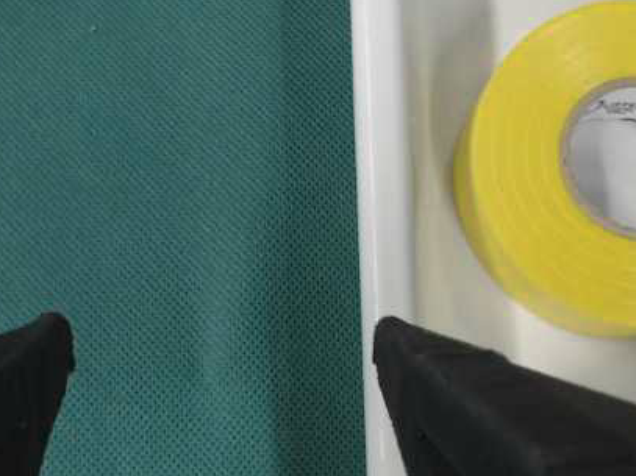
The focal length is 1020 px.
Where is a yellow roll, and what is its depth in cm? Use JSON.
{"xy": [594, 277], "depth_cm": 21.3}
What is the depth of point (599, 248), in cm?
21.4
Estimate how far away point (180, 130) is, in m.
0.236
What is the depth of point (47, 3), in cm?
24.1
